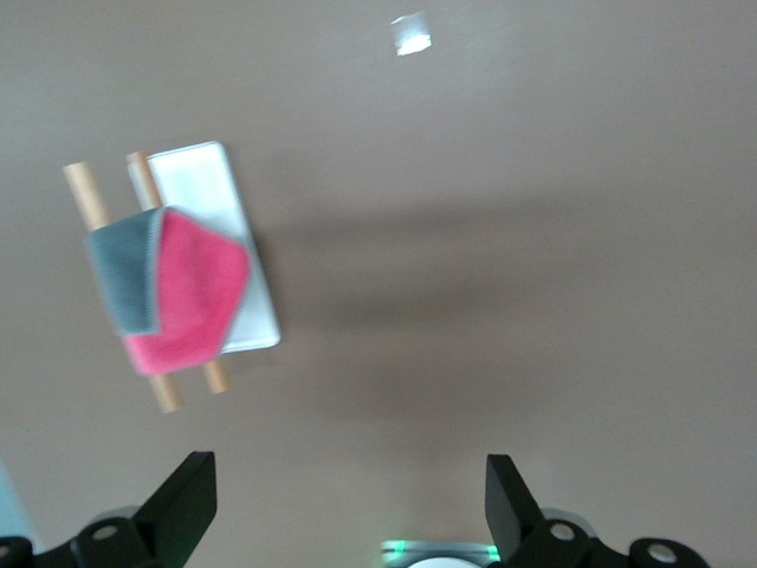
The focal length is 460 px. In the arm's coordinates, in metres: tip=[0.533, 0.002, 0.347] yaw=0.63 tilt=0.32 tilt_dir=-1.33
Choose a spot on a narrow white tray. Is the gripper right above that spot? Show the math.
Narrow white tray: pixel (193, 174)
Where the gripper would land: (411, 225)
Offset right in the picture ≈ -0.236 m
Offset up in the picture ≈ 0.056 m
Picture right, in the arm's axes = (cos(yaw), sin(yaw)) = (cos(0.63), sin(0.63)) = (0.808, 0.589)
Picture up, in the arm's axes = (-sin(yaw), cos(yaw)) = (-0.589, 0.808)
Move = offset right × picture right + offset up × picture up = -0.236 × (0.808, 0.589) + 0.056 × (-0.589, 0.808) = (-0.224, -0.094) m
New position = tip + move = (0.533, 0.002) + (-0.224, -0.094) = (0.309, -0.092) m
Distance to move = √((-0.224)² + (-0.094)²) = 0.243 m
Lined up (within 0.02 m)? 0.243 ≥ 0.02, so no
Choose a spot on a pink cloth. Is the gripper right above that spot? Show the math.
Pink cloth: pixel (204, 266)
Where the gripper would land: (411, 225)
Offset right in the picture ≈ -0.194 m
Offset up in the picture ≈ -0.020 m
Picture right, in the arm's axes = (cos(yaw), sin(yaw)) = (cos(0.63), sin(0.63)) = (0.808, 0.589)
Picture up, in the arm's axes = (-sin(yaw), cos(yaw)) = (-0.589, 0.808)
Move = offset right × picture right + offset up × picture up = -0.194 × (0.808, 0.589) + (-0.020) × (-0.589, 0.808) = (-0.145, -0.130) m
New position = tip + move = (0.533, 0.002) + (-0.145, -0.130) = (0.388, -0.128) m
Distance to move = √((-0.145)² + (-0.130)²) = 0.195 m
Lined up (within 0.02 m)? 0.195 ≥ 0.02, so no
